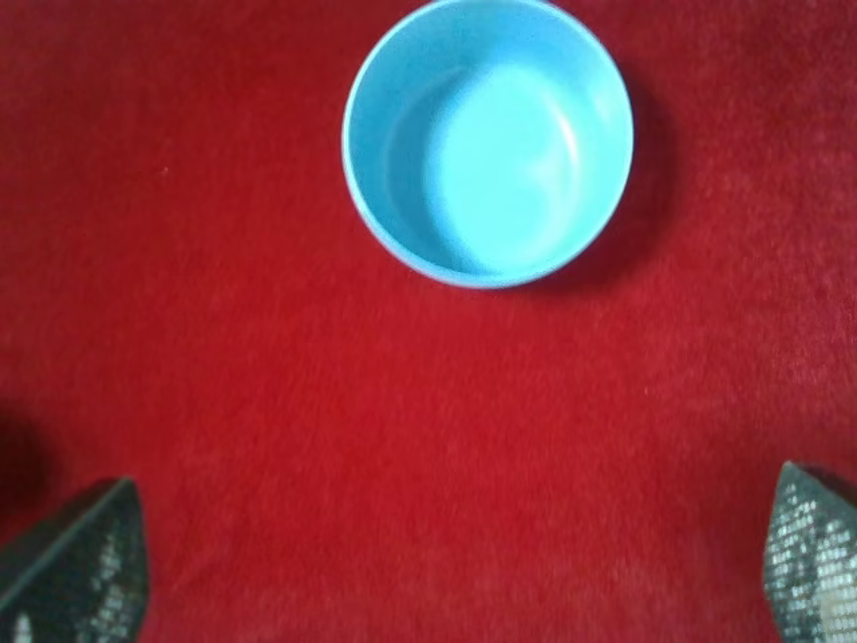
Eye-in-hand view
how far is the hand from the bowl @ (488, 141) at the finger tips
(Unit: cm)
28.1 cm.
